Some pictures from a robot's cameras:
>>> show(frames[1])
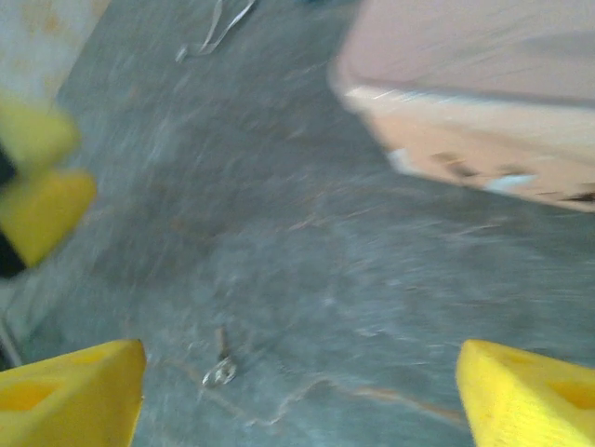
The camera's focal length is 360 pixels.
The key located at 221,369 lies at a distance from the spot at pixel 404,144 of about 176 millimeters.
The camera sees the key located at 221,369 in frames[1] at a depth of 233 millimeters.
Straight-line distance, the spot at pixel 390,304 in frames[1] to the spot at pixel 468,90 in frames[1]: 116 millimeters.
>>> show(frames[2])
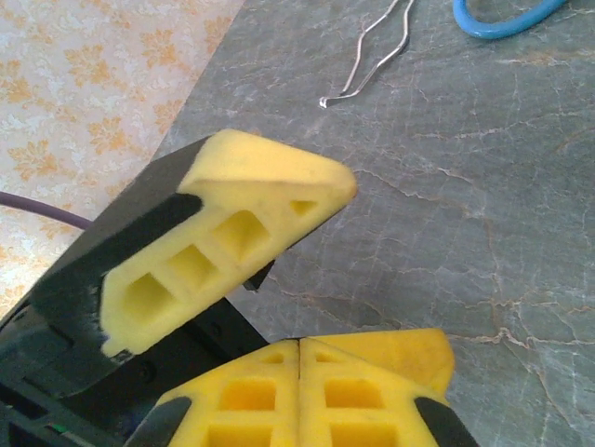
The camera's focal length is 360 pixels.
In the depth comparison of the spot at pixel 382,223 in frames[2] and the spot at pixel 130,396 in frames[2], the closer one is the spot at pixel 130,396 in frames[2].
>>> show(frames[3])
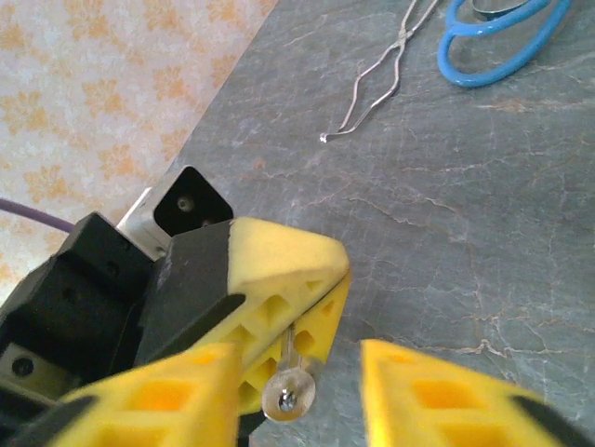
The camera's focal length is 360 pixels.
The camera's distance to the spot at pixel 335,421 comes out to 239 millimeters.
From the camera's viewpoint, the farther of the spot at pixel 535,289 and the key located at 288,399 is the spot at pixel 535,289.
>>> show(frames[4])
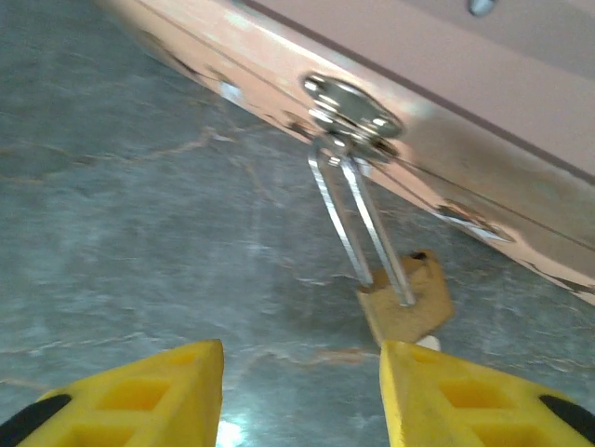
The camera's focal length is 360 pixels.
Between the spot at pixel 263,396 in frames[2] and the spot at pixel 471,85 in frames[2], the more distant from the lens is the spot at pixel 471,85 in frames[2].
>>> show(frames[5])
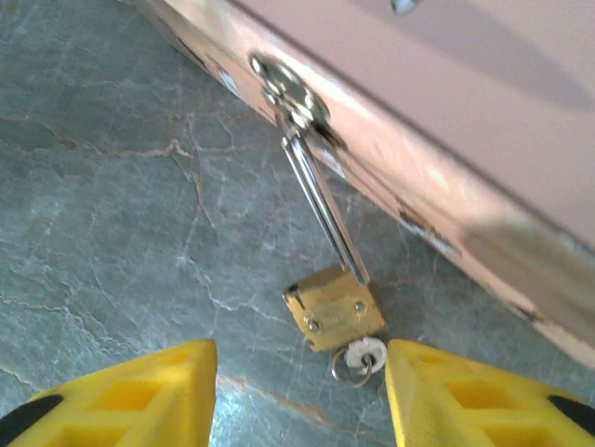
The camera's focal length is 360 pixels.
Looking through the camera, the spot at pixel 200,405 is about 80 millimeters away.
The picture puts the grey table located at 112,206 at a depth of 171 millimeters.
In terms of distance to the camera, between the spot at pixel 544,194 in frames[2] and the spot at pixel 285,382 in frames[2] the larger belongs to the spot at pixel 544,194 in frames[2].
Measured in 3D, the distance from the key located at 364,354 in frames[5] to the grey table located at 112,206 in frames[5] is 131 millimeters.
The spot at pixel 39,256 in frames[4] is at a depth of 162 millimeters.
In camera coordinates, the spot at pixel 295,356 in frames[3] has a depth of 116 millimeters.
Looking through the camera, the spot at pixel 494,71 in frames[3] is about 259 millimeters away.
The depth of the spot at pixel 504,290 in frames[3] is 211 millimeters.
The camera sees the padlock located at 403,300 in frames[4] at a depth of 120 millimeters.
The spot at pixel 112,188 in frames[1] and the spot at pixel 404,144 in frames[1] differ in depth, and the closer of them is the spot at pixel 404,144 in frames[1].
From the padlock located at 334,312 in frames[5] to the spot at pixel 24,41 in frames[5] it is 222 millimeters.
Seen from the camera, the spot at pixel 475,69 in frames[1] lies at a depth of 118 millimeters.
